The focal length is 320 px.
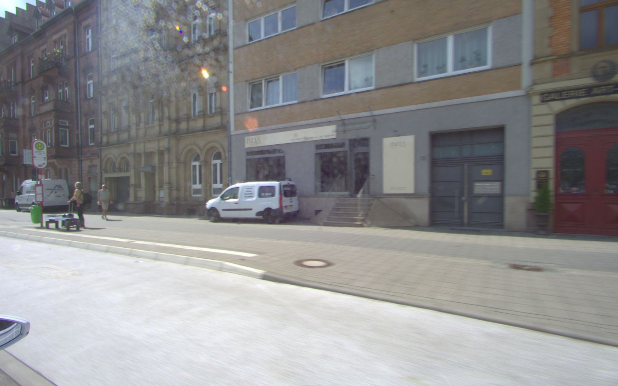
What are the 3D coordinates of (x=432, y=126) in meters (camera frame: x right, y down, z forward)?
(4.71, -2.66, 12.08)

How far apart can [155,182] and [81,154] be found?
9.48 meters

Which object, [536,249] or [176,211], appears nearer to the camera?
[536,249]

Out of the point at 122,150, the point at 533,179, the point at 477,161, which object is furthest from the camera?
the point at 122,150

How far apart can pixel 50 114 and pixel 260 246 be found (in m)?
28.3

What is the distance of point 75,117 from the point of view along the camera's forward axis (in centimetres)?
2609

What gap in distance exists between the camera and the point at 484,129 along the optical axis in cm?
1165

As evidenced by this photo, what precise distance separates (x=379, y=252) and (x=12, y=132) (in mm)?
40057

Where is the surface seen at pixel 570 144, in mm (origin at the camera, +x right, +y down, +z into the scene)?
(8327, -1662, 10066)

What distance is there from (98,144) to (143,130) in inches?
248

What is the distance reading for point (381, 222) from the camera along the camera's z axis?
475 inches

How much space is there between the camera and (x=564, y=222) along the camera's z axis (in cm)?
1024

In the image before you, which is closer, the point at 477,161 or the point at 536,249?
the point at 536,249

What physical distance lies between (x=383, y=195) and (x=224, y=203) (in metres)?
7.12

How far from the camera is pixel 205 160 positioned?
738 inches

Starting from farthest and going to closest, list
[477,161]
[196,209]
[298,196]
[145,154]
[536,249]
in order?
[145,154] > [196,209] > [298,196] > [477,161] > [536,249]

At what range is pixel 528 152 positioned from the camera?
10.5 metres

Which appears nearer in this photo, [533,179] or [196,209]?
[533,179]

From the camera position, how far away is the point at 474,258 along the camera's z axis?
678 centimetres

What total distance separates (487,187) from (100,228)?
14.9 m

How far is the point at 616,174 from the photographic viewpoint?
9593 mm

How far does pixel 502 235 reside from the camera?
997cm

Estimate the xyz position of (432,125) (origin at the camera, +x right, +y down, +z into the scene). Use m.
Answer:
(4.71, -2.70, 12.08)
